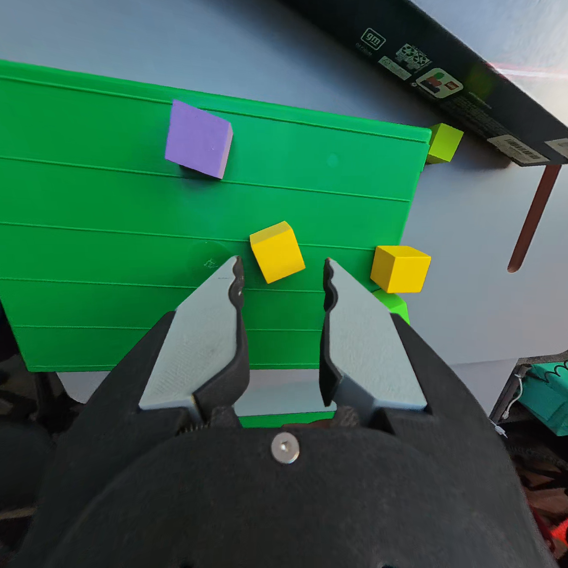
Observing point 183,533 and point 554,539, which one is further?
point 554,539

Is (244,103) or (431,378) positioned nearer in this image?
(431,378)

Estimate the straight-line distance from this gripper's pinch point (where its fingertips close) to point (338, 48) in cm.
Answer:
19.9

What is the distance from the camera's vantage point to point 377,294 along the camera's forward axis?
17.9 cm

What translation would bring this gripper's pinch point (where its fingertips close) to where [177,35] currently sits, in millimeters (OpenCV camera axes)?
(-84, -182, 35)

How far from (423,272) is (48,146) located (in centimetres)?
22.4

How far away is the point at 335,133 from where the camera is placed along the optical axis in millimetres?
139

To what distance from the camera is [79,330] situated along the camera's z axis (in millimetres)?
167

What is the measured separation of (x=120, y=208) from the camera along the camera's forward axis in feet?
0.458

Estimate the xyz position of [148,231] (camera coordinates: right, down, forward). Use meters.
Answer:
(-0.083, -0.032, 0.146)

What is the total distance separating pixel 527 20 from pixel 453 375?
239mm

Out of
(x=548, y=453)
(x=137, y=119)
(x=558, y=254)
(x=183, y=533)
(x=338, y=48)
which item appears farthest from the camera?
(x=548, y=453)

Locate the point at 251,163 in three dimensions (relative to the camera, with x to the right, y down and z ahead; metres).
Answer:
(-0.019, -0.071, 0.139)

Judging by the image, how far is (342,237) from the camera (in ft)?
0.537

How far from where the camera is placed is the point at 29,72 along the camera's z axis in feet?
0.370

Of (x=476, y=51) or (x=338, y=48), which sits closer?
(x=476, y=51)

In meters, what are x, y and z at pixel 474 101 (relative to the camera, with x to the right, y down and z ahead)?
(0.156, -0.149, 0.195)

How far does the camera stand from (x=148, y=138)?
12.8cm

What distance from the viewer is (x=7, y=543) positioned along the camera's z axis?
0.614m

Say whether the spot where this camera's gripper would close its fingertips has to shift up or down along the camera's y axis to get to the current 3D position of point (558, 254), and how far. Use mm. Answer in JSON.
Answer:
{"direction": "up", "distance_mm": 25}

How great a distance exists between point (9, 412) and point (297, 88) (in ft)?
4.823

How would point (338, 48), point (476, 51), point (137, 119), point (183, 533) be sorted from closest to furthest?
point (183, 533), point (137, 119), point (476, 51), point (338, 48)

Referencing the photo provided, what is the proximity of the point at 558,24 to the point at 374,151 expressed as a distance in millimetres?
154

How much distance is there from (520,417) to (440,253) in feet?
7.564

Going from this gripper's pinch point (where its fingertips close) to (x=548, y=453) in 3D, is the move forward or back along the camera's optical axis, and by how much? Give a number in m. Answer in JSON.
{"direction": "forward", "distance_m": 1.591}

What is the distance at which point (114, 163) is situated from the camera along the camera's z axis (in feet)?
0.429

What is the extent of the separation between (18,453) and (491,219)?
53.08 inches
